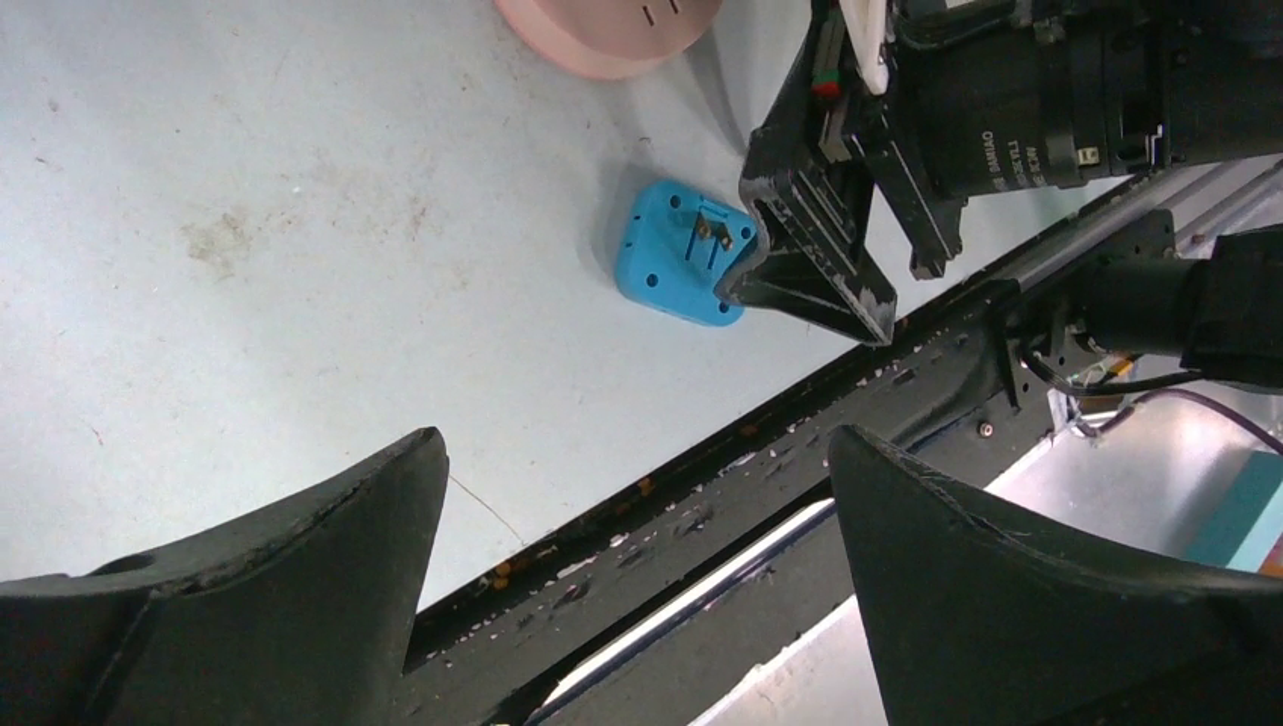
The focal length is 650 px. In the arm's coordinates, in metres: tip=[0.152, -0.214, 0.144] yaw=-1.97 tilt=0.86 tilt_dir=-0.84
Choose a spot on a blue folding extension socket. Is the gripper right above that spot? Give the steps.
Blue folding extension socket: pixel (687, 235)
Where the gripper would land: (488, 367)
Offset right in the picture: about 0.086 m
Offset up in the picture: about 0.056 m
Picture right, in the arm's axes = (cos(yaw), sin(yaw)) = (cos(-1.97), sin(-1.97)) = (-0.389, -0.921)
Picture up, in the arm's axes = (-sin(yaw), cos(yaw)) = (0.921, -0.389)
Move = offset right * picture right + offset up * picture up = 0.086 * (-0.389, -0.921) + 0.056 * (0.921, -0.389) = (0.018, -0.101) m
Target = tip + move = (0.152, -0.214) + (0.018, -0.101) = (0.170, -0.315) m
Length of the move = sqrt(0.018^2 + (-0.101)^2) = 0.103 m
Lined up (within 0.02 m)? 0.103 >= 0.02, so no
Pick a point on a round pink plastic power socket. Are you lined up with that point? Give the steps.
Round pink plastic power socket: pixel (607, 38)
Where the gripper would land: (488, 367)
Offset right in the picture: about 0.041 m
Offset up in the picture: about 0.128 m
Picture right, in the arm's axes = (cos(yaw), sin(yaw)) = (cos(-1.97), sin(-1.97)) = (-0.389, -0.921)
Picture up, in the arm's axes = (-sin(yaw), cos(yaw)) = (0.921, -0.389)
Move = offset right * picture right + offset up * picture up = 0.041 * (-0.389, -0.921) + 0.128 * (0.921, -0.389) = (0.102, -0.088) m
Target = tip + move = (0.152, -0.214) + (0.102, -0.088) = (0.254, -0.302) m
Length of the move = sqrt(0.102^2 + (-0.088)^2) = 0.135 m
Lined up (within 0.02 m)? 0.135 >= 0.02, so no
